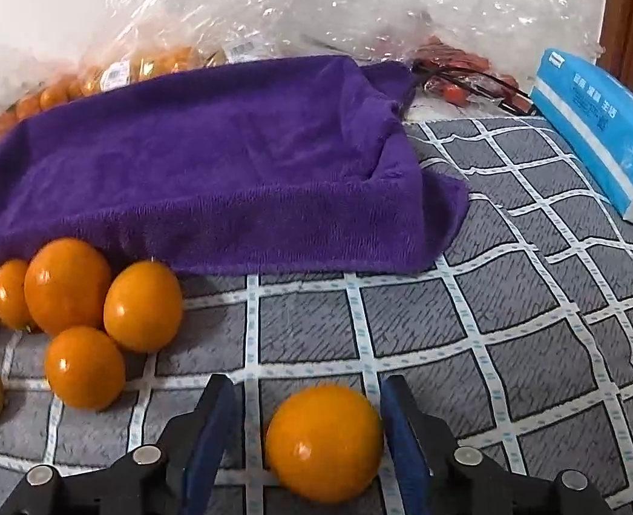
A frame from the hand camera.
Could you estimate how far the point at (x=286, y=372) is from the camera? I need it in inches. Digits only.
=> 5.0
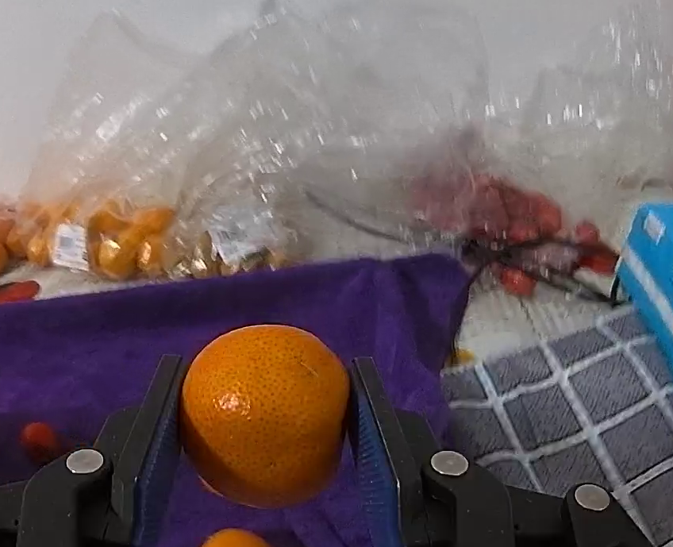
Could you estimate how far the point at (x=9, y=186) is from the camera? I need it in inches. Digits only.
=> 17.7
